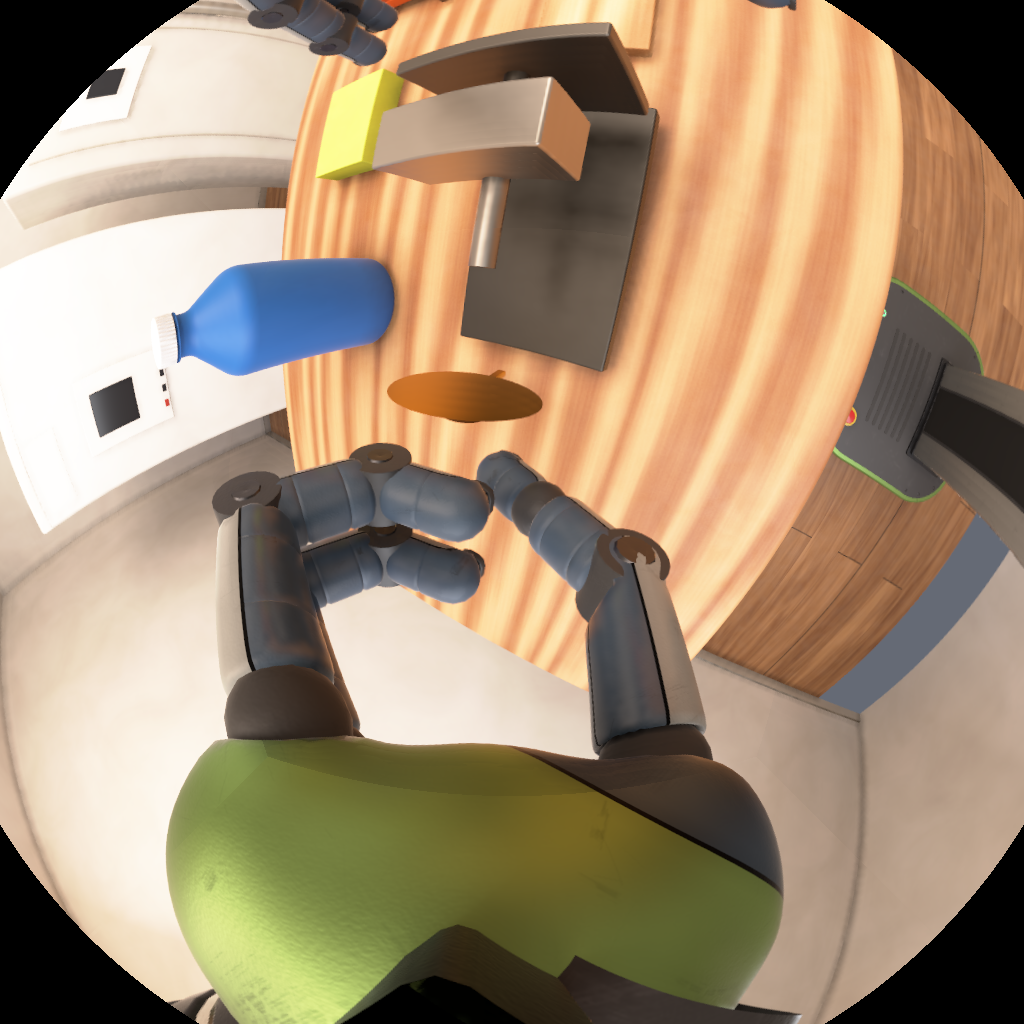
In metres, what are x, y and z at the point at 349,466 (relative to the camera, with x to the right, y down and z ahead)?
(-0.038, -0.011, 0.078)

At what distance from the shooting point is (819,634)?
1021mm

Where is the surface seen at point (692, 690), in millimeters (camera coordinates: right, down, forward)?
(33, 33, 55)

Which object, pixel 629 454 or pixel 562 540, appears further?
pixel 629 454

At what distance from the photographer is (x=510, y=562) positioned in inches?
16.46

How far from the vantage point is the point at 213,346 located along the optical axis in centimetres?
19.6

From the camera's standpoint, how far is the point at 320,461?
0.53 meters

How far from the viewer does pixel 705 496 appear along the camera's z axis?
0.27m

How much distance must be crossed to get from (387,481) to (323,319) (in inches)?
11.02

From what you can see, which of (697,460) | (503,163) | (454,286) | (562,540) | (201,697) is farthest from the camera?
(201,697)

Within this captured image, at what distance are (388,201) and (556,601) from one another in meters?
0.49

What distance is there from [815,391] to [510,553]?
34.3 cm

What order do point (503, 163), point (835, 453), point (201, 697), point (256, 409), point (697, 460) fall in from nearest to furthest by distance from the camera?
1. point (503, 163)
2. point (697, 460)
3. point (835, 453)
4. point (201, 697)
5. point (256, 409)

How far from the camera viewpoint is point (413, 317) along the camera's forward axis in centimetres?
32.6

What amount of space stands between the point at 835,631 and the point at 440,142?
1.71 meters

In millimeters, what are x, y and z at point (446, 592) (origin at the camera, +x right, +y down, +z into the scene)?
(-17, 21, 92)

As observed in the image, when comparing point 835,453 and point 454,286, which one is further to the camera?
point 835,453

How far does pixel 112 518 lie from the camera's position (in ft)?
4.11

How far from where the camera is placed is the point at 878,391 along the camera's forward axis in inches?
18.88

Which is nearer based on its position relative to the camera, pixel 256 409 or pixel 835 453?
pixel 835 453

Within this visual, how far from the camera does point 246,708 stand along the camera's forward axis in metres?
0.03

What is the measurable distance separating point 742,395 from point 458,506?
0.25m

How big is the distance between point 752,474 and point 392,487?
273mm
